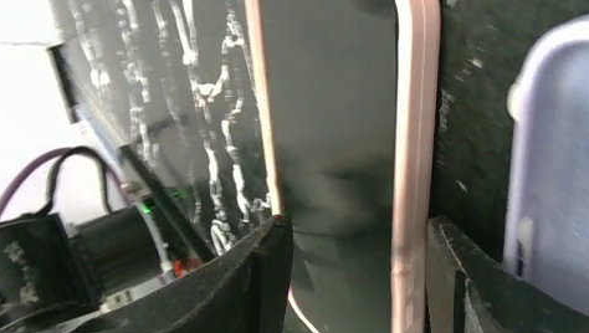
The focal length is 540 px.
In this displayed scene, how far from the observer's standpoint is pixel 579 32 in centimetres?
7.9

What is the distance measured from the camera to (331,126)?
0.523ft

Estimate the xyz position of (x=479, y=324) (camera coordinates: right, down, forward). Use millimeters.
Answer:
(25, 22, 71)

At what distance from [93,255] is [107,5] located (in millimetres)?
178

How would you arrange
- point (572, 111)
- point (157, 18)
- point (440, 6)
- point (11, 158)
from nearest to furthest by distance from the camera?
point (572, 111), point (440, 6), point (157, 18), point (11, 158)

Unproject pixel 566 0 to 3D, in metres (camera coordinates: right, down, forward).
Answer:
(0.050, -0.031, 0.092)

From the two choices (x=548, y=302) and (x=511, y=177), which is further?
(x=511, y=177)

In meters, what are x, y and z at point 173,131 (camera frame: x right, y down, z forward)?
(-0.074, -0.022, 0.355)

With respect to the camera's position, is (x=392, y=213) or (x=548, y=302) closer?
(x=548, y=302)

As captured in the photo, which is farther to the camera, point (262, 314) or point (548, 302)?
point (262, 314)

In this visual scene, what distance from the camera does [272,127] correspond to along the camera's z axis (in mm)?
193

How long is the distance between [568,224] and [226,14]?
0.164 m

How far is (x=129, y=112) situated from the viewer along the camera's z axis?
1.463ft

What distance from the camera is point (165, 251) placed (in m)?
0.440

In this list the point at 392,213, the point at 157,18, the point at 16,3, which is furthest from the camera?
the point at 16,3

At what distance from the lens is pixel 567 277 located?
0.109 metres

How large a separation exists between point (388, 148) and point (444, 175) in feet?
0.055

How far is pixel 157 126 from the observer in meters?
0.388

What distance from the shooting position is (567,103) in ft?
0.306

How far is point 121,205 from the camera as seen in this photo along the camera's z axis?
0.572 metres

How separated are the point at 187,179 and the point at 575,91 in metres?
0.302

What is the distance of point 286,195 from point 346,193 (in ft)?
0.144
